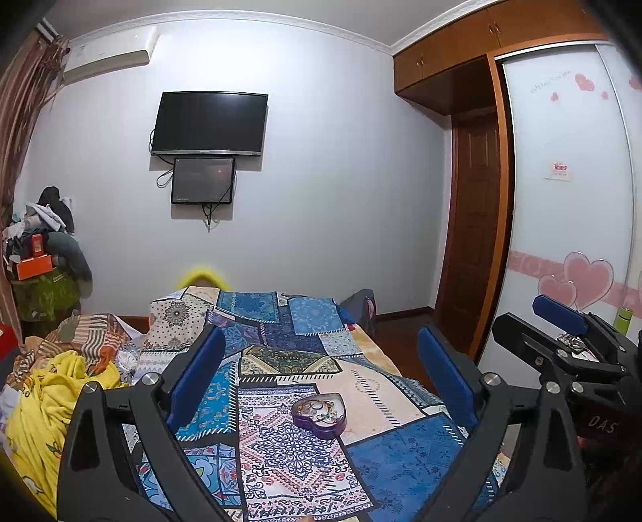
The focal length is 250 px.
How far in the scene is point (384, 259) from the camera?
6.588ft

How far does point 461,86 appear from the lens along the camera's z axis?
1.299 m

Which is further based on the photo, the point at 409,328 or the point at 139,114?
the point at 409,328

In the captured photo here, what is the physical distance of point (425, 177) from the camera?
6.574 ft

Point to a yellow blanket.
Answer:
(52, 401)

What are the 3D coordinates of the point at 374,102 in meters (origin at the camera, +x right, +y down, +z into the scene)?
(0.427, -1.258, 1.677)

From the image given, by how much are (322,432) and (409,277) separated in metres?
2.002

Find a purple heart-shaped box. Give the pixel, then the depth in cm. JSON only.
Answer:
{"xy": [319, 414], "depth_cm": 38.2}

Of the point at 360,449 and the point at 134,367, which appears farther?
the point at 134,367

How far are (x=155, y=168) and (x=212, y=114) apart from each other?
49.6cm

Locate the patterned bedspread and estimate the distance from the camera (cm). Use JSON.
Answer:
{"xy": [288, 461], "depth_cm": 28.2}

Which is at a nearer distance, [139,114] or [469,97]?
[139,114]

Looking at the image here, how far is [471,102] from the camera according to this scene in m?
1.490

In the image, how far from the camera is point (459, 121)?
1827mm

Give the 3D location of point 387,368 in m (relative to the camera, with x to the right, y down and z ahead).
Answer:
(0.213, 0.355, 0.731)

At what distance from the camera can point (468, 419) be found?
0.206 feet

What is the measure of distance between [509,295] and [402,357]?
2.963 ft

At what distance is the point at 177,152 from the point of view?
3.981 ft

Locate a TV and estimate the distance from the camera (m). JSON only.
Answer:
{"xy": [209, 123], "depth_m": 1.244}

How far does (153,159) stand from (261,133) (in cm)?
72.8

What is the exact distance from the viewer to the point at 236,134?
1.325 m
